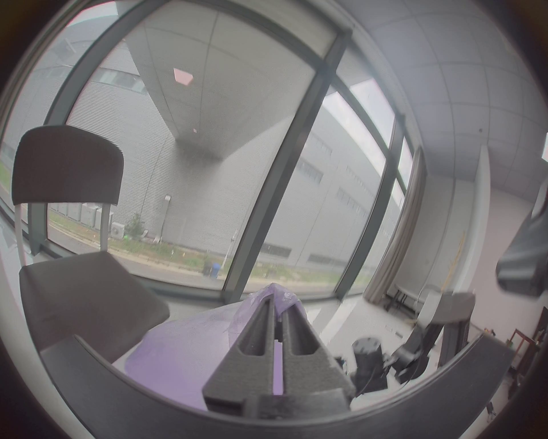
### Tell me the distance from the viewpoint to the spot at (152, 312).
approx. 0.27 m

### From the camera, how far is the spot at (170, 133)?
approx. 0.62 m

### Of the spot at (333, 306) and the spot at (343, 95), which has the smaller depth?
the spot at (343, 95)

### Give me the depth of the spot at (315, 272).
approx. 1.41 m

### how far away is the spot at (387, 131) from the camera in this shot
approx. 1.46 m

